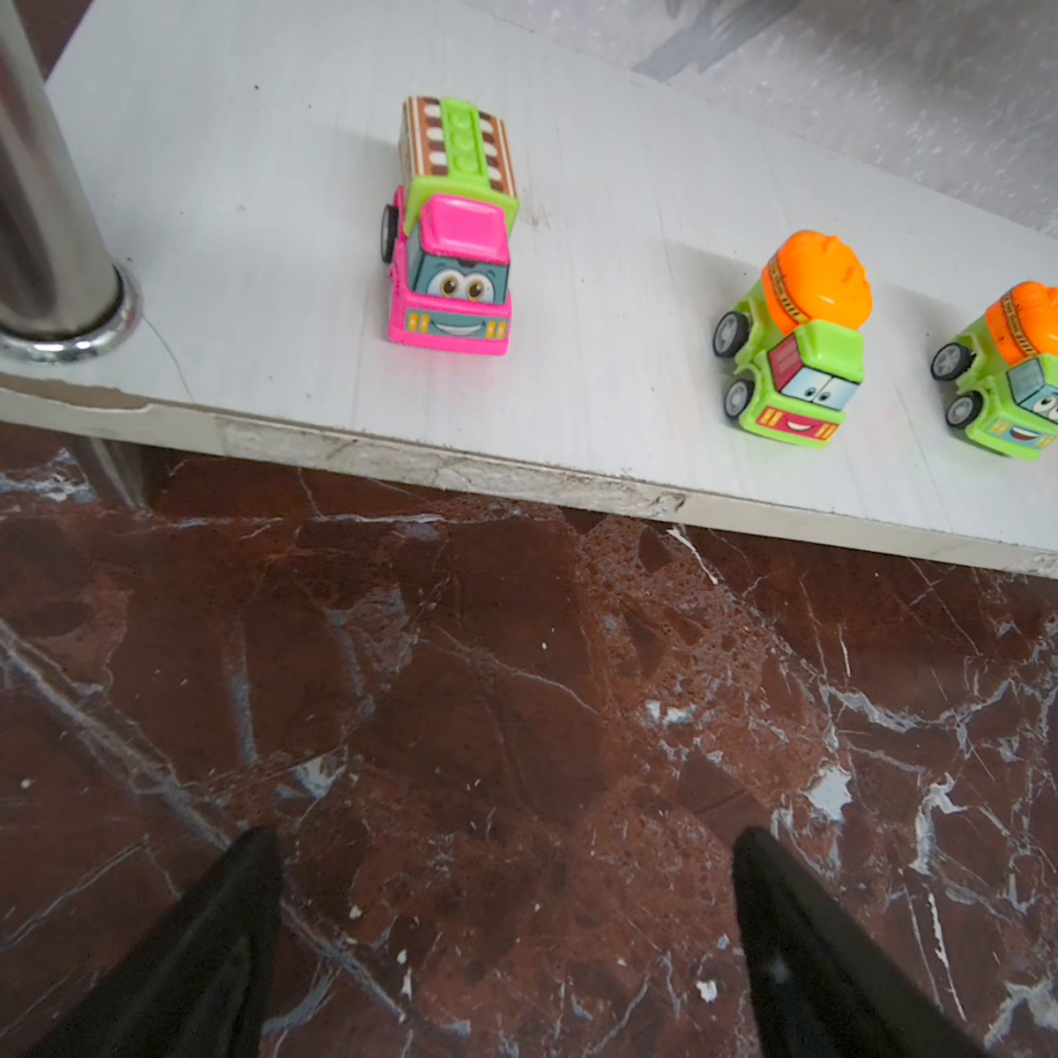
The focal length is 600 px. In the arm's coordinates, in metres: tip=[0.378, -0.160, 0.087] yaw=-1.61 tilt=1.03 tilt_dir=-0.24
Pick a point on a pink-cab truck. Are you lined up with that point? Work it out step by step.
Pink-cab truck: pixel (450, 218)
Going straight down, the gripper lands at: (414, 885)
Gap right in the image: about -0.021 m (measured in the arm's xy plane; from this camera angle, the point appears right of the landing spot)
Gap up in the image: about 0.116 m
Image right, in the arm's axes = (cos(yaw), sin(yaw)) = (cos(-1.61), sin(-1.61)) = (-0.039, -0.999)
Image up, in the arm's axes = (-sin(yaw), cos(yaw)) = (0.999, -0.039)
Move = gap right * image right + gap up * image up = -0.021 * (-0.039, -0.999) + 0.116 * (0.999, -0.039) = (0.117, 0.016) m
Target = tip + move = (0.378, -0.160) + (0.117, 0.016) = (0.495, -0.144) m
Length of the move = sqrt(0.117^2 + 0.016^2) = 0.118 m
Lined up (within 0.02 m)? 0.118 >= 0.02, so no
